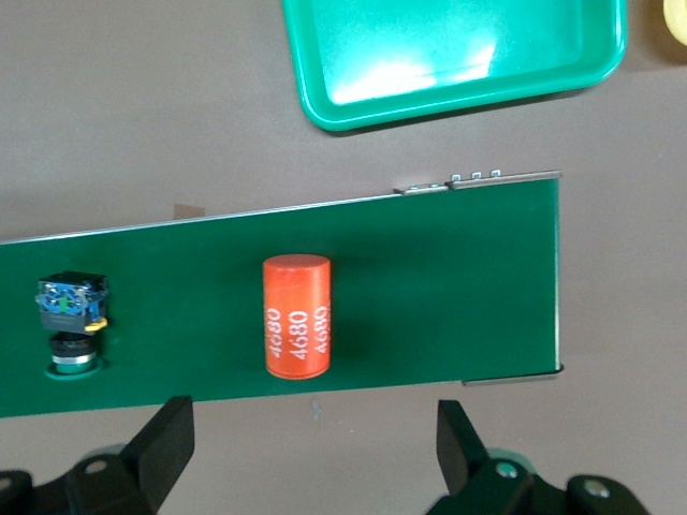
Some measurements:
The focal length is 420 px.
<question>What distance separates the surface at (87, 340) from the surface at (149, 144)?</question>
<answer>17.6cm or so.</answer>
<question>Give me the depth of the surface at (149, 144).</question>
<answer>The camera is 37.1cm from the surface at (149, 144).</answer>
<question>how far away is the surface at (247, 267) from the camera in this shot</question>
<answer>The depth is 31.7cm.</answer>
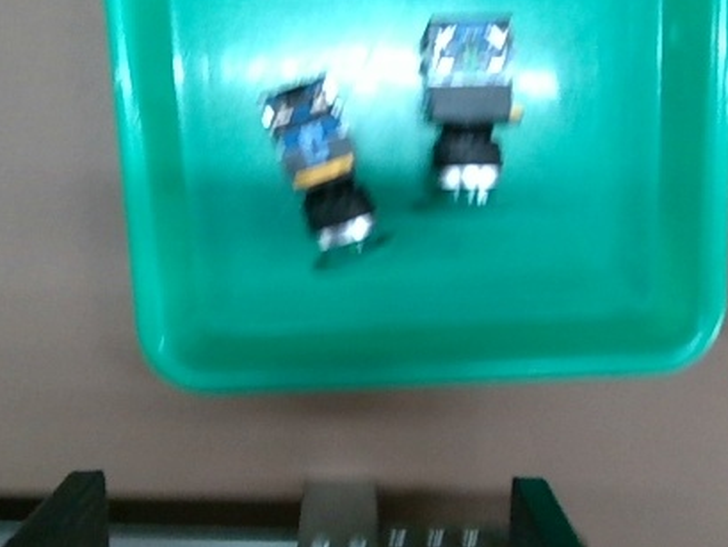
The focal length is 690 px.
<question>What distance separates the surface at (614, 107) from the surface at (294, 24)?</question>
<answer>14.5cm or so.</answer>
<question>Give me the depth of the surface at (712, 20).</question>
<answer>The camera is 27.2cm from the surface at (712, 20).</answer>
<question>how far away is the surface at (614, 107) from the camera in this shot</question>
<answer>The depth is 30.0cm.</answer>
